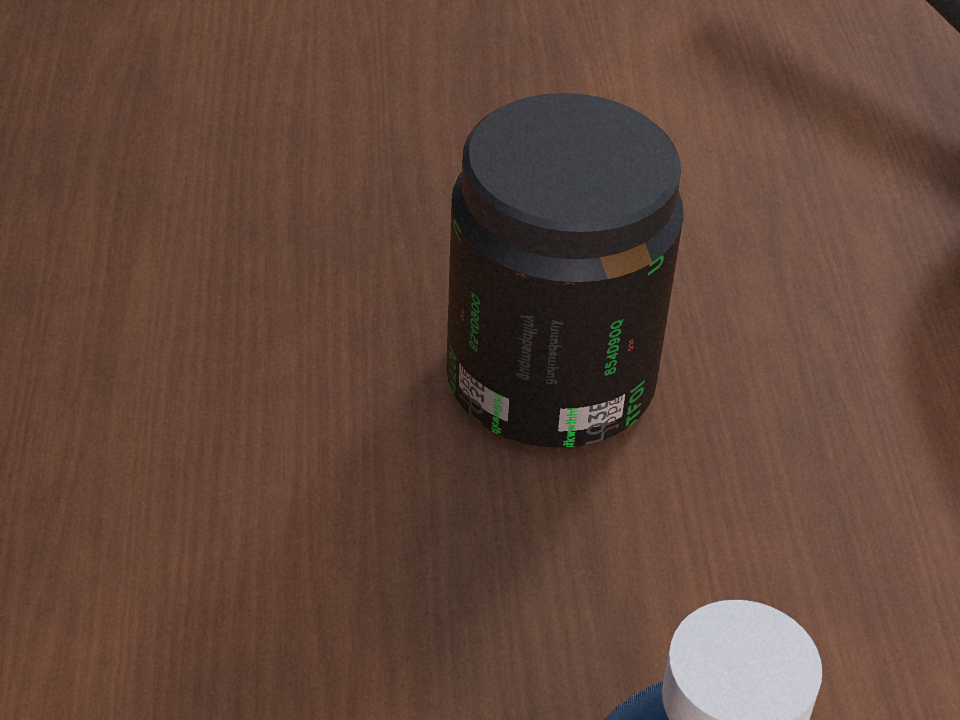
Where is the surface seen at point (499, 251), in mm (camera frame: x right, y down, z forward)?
(6, -34, 524)

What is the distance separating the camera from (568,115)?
1.789 feet

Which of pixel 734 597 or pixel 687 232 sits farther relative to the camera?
pixel 687 232

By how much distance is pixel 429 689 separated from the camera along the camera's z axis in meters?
0.51

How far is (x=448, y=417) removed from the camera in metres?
0.59

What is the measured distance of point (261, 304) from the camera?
62.7 cm

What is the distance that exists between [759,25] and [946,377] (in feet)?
0.75

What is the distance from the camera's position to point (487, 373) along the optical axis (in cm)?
56.0

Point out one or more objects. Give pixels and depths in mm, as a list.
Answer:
- jar (561, 268): 518 mm

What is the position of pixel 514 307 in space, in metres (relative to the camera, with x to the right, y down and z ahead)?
(0.011, -0.017, 0.532)

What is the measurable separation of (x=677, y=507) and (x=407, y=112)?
0.24 metres

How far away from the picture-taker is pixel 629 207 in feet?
1.69

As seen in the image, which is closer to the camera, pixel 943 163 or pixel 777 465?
pixel 777 465

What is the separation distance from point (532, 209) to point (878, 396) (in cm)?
17.0

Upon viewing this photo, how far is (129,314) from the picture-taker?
621 mm

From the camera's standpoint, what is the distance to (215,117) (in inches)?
27.82

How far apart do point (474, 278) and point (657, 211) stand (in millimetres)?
64

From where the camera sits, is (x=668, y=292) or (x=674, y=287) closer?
(x=668, y=292)
